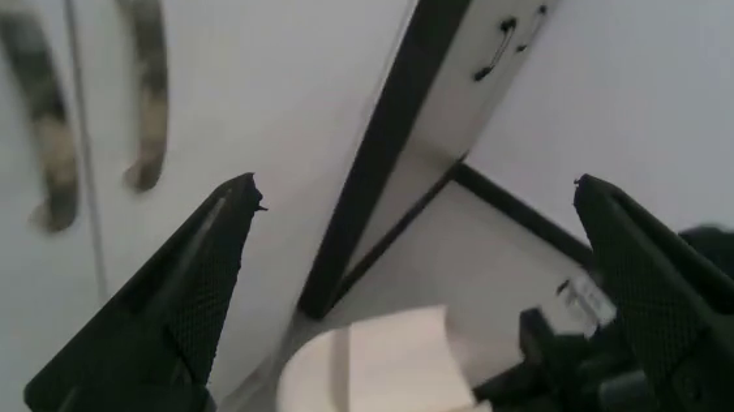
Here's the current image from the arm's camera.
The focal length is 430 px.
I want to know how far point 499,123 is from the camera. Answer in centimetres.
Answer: 120.3
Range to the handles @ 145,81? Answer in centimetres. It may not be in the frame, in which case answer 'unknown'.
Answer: 21.8
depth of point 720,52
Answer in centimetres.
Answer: 89.5
